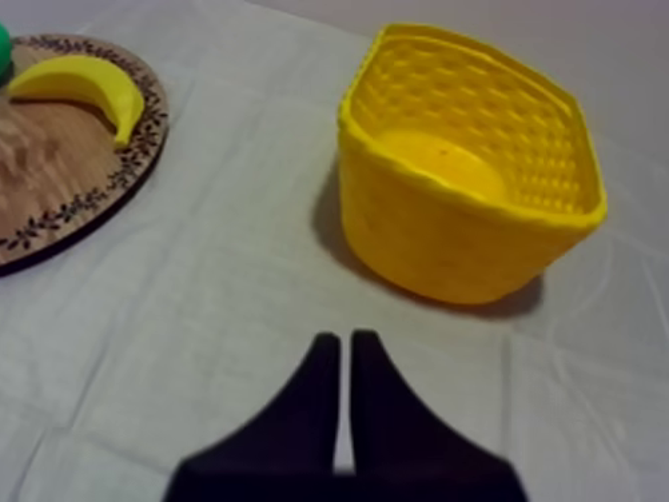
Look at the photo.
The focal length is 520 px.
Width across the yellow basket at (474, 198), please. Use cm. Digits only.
15.5

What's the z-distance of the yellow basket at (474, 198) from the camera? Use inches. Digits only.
10.5

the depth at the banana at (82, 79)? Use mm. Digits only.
347

